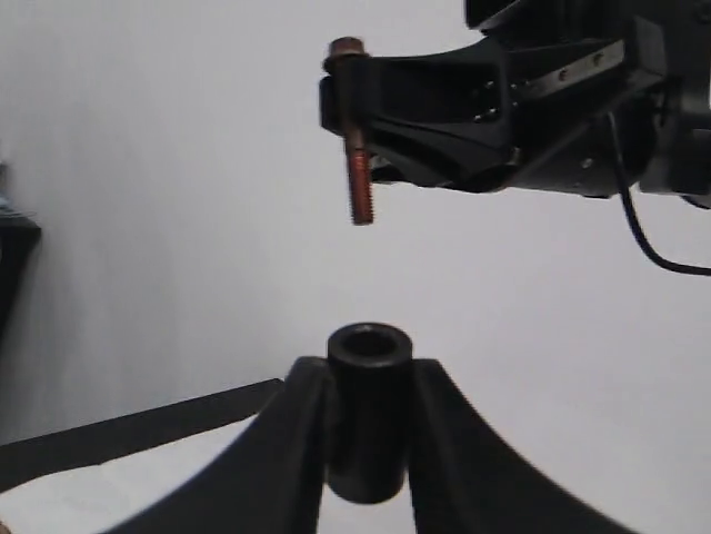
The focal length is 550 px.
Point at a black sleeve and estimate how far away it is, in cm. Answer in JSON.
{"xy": [369, 446], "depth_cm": 10.6}
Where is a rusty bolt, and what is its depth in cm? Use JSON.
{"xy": [358, 167], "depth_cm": 20.1}
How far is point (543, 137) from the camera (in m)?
0.228
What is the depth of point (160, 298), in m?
1.069
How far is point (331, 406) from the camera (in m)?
0.108
